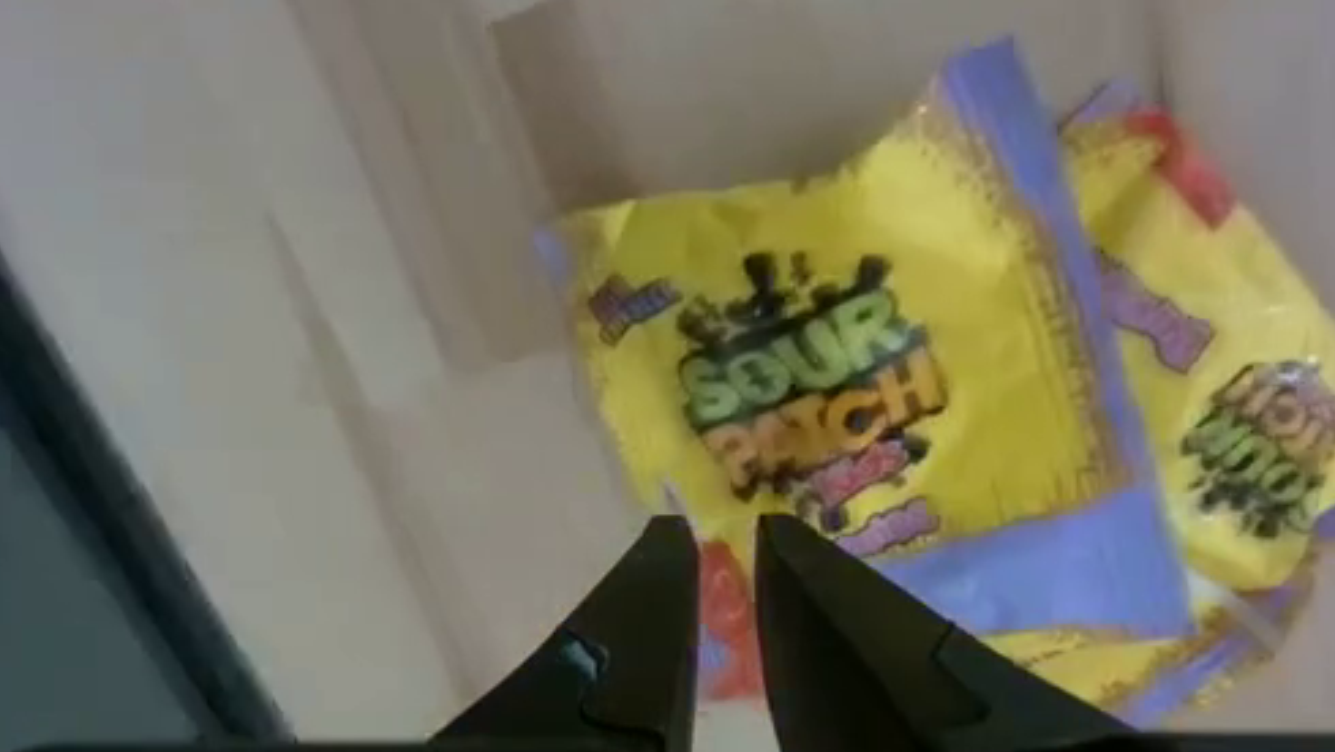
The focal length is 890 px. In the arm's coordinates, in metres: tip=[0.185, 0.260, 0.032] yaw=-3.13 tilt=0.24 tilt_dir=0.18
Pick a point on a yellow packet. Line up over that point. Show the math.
Yellow packet: pixel (965, 445)
Spot straight below the gripper: (772, 472)
Error right in the image ≈ 0.026 m
Error up in the image ≈ 0.008 m
Image right, in the arm's axes = (cos(yaw), sin(yaw)) = (cos(-3.13), sin(-3.13)) = (-1.000, -0.012)
Image up, in the arm's axes = (-sin(yaw), cos(yaw)) = (0.012, -1.000)
Move = error right · image right + error up · image up = 0.026 · (-1.000, -0.012) + 0.008 · (0.012, -1.000) = (-0.026, -0.008) m
New position = tip + move = (0.185, 0.260) + (-0.026, -0.008) = (0.159, 0.252) m
Distance to move = √((-0.026)² + (-0.008)²) = 0.027 m
Lined up before moving (within 0.02 m)? 0.027 ≥ 0.02, so no
